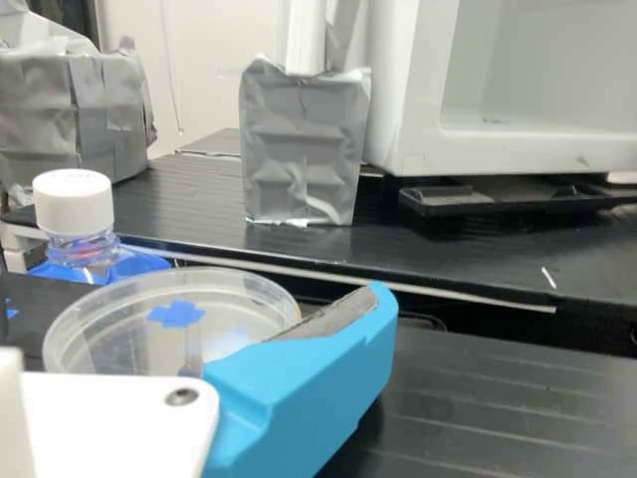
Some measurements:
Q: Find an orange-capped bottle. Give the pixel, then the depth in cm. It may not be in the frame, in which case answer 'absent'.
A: absent
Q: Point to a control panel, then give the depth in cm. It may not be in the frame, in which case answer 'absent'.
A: absent
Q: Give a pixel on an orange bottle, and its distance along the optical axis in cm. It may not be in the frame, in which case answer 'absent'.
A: absent
